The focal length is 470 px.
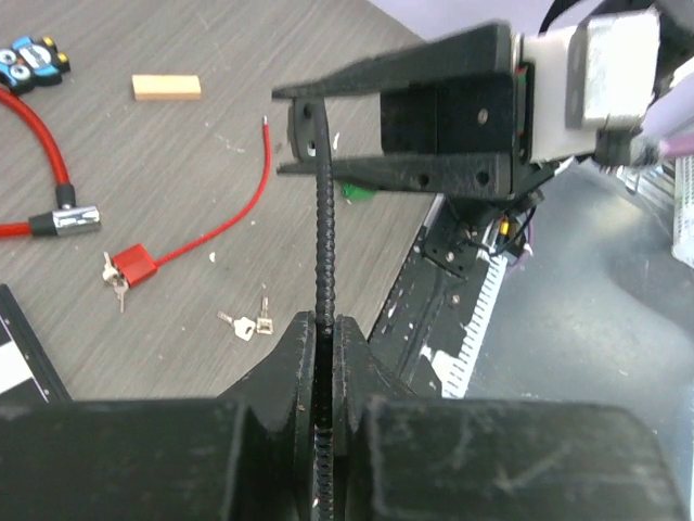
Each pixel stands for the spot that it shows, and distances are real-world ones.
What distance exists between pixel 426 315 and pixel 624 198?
46.2 centimetres

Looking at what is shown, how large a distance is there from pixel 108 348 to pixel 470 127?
14.58 inches

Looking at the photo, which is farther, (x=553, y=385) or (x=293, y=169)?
(x=553, y=385)

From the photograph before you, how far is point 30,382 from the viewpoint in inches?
14.88

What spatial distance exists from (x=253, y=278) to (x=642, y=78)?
39.8 centimetres

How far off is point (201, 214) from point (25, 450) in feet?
1.651

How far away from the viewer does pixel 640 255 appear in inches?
29.61

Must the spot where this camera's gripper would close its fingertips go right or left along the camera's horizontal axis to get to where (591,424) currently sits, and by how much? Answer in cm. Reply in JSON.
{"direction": "right", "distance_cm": 2.6}

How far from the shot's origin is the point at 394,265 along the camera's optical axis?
57.7 centimetres

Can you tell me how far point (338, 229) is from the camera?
1.861 feet

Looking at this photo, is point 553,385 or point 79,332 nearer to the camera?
point 79,332

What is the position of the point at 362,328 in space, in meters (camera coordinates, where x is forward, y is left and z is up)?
(0.530, -0.017, -0.076)

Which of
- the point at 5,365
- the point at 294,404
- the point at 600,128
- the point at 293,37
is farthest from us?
the point at 293,37

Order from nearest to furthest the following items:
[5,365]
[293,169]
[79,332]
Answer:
[293,169] < [5,365] < [79,332]

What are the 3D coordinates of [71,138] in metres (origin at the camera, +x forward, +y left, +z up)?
(0.489, 0.296, 0.131)

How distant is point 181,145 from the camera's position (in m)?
0.534

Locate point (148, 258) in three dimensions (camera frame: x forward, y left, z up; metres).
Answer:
(0.454, 0.196, 0.002)

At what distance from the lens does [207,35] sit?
1.991 ft

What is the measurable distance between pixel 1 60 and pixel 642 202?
930 millimetres

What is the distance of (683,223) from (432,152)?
70.8 cm

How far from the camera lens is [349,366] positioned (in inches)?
3.76

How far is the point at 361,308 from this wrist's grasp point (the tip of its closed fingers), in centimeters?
39.2

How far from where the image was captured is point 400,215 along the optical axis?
610 mm

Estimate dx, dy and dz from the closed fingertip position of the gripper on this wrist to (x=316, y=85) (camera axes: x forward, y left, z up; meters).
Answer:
(0.098, 0.008, 0.111)

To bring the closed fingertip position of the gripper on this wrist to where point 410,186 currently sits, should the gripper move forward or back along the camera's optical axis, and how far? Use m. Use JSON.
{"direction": "forward", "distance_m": 0.104}

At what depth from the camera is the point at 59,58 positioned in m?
0.499
